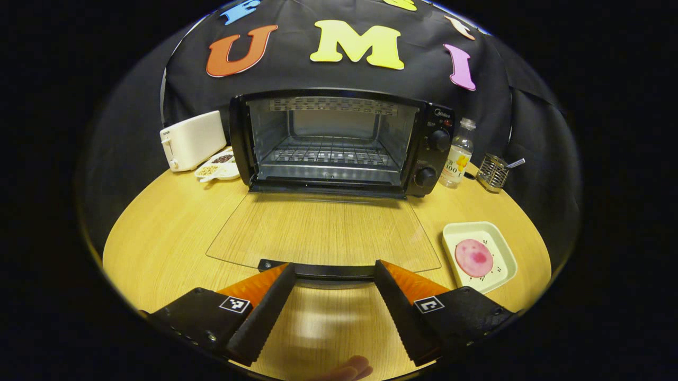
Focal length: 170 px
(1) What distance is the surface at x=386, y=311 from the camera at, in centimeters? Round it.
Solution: Approximately 13 centimeters.
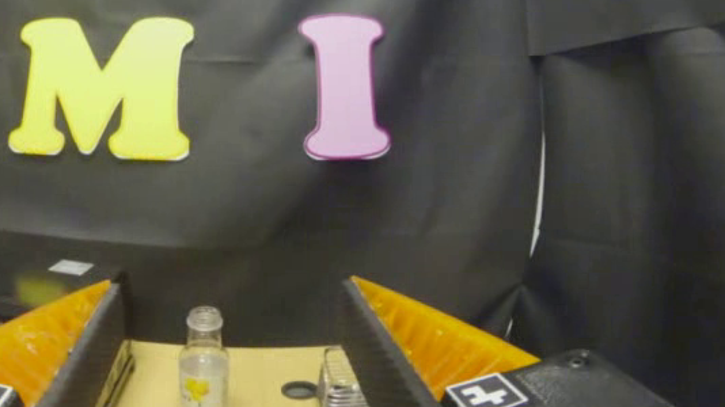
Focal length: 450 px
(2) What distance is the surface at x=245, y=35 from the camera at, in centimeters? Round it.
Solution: Approximately 72 centimeters.
